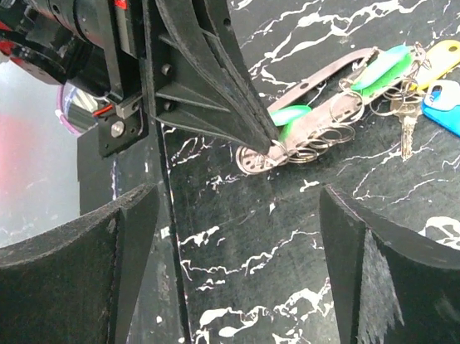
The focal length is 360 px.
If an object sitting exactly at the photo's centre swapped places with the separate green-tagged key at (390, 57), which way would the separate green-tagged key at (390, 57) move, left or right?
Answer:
left
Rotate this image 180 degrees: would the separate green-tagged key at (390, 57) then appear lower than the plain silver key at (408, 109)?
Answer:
yes
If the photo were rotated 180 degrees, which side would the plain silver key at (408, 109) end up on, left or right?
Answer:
left
